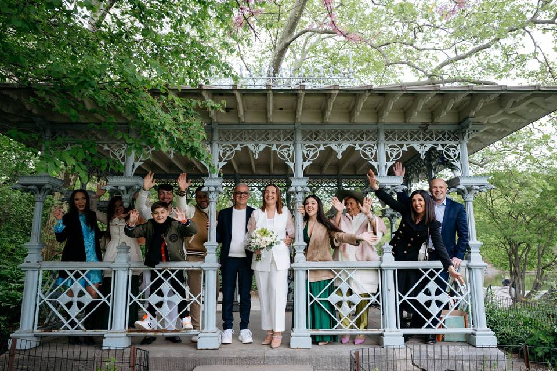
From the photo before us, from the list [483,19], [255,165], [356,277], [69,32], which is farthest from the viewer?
[483,19]

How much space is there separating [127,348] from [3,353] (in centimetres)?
238

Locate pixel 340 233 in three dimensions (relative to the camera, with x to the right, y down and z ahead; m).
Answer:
(0.87, 0.68, 5.15)

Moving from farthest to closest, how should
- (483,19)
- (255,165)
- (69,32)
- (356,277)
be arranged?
1. (483,19)
2. (255,165)
3. (356,277)
4. (69,32)

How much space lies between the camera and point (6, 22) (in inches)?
141

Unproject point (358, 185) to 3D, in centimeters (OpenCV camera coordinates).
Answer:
(219, 1, 996)

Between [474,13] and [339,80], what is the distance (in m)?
12.1

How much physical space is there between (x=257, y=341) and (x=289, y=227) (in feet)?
5.72

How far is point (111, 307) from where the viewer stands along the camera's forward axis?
17.1ft

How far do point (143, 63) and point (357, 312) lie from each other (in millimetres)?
4826

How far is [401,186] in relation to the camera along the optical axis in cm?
580

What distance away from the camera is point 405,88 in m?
5.32

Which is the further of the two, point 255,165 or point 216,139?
point 255,165

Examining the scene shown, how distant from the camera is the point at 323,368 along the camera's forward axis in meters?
4.86

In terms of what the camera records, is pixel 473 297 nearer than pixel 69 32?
No

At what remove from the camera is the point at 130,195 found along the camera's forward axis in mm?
5656

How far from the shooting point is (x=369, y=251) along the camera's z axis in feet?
18.1

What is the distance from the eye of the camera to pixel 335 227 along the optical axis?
5246 mm

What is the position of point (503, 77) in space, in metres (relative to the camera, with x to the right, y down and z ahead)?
(9.19, -4.42, 14.95)

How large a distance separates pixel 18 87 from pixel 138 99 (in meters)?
1.88

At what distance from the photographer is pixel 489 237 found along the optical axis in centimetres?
1683

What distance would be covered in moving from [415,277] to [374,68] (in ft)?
45.6
